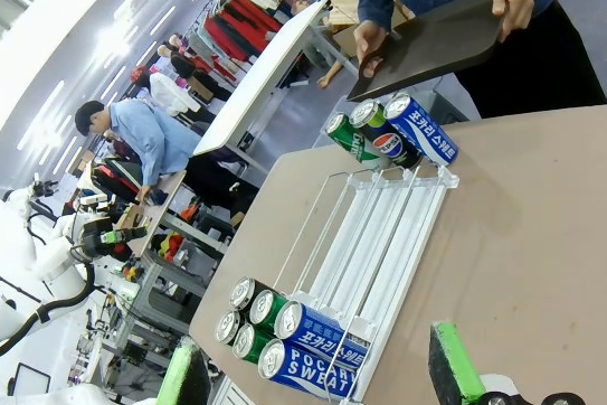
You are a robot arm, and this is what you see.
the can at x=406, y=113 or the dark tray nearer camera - the can
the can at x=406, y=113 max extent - 13.5 cm
